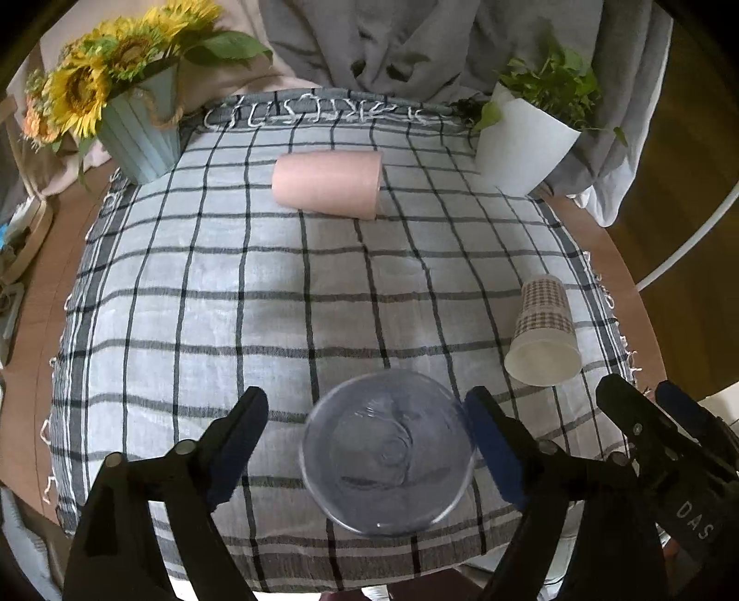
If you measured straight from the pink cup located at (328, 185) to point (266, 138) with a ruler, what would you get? About 21.5 centimeters
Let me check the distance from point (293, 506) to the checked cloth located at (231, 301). About 17.8 centimeters
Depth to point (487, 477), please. About 19.4 centimeters
